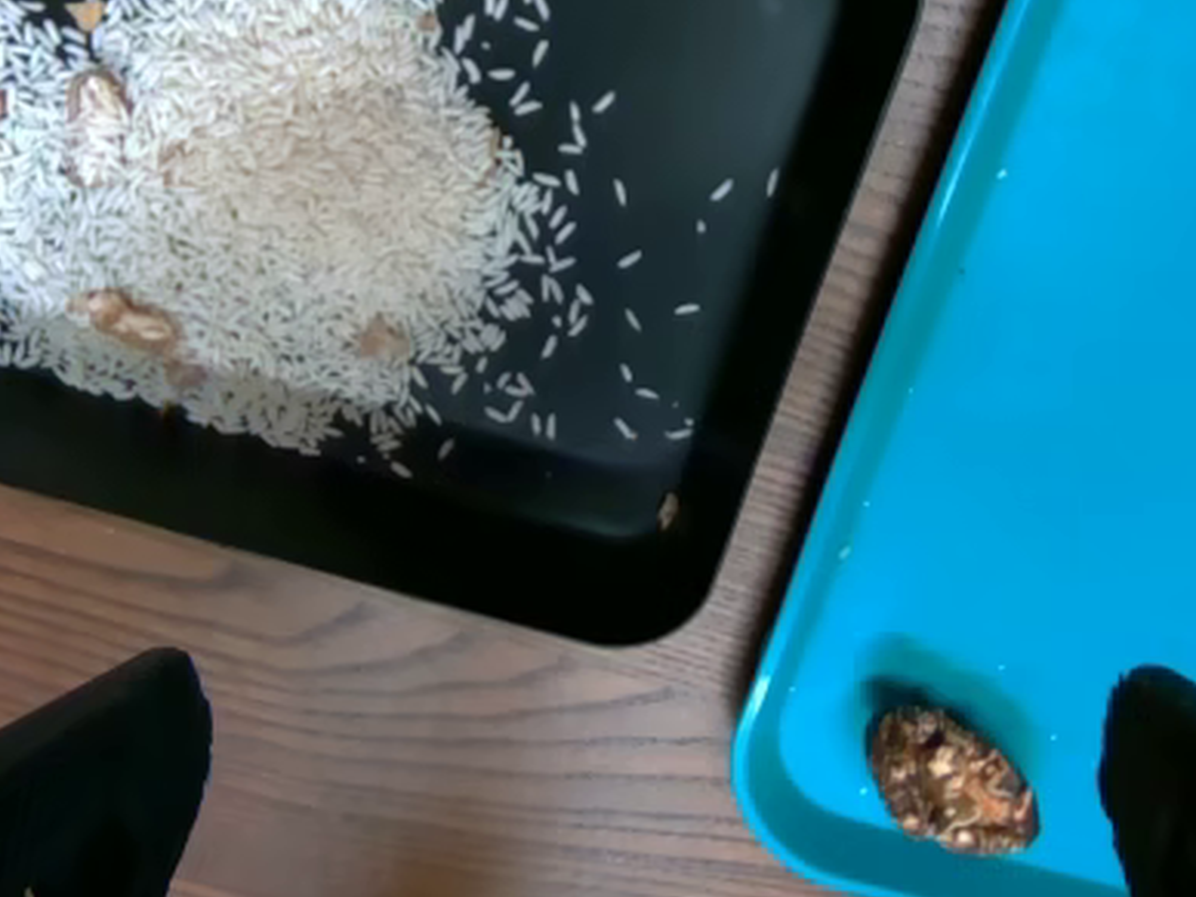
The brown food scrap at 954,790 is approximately three centimetres in width.
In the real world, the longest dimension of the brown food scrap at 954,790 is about six centimetres.
